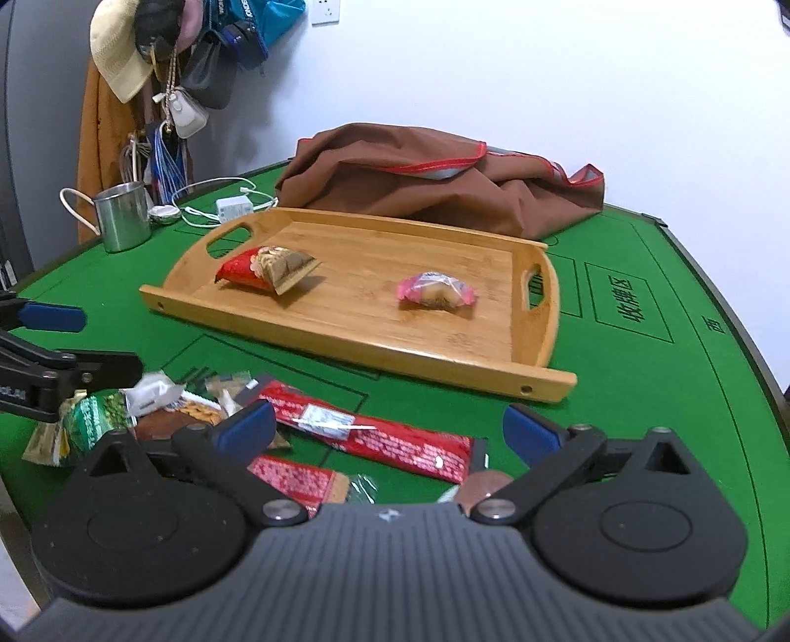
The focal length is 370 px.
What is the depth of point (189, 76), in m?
0.621
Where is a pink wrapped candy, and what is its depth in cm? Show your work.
Position in the image: (435, 292)
Edges: (400, 284), (475, 298)
Size in the image = √((475 − 400)² + (298 − 284)²) = 76 px
Actual size ≈ 6.7 cm
Depth = focal length × actual size / size in the image = 370 × 6.7 / 76 = 32.6 cm
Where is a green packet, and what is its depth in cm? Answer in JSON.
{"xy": [94, 420], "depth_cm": 16.9}
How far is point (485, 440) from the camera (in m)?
0.211
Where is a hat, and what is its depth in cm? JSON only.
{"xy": [124, 55], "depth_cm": 51.6}
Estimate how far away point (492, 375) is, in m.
0.229
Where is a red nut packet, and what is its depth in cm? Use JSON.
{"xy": [267, 267], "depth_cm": 30.4}
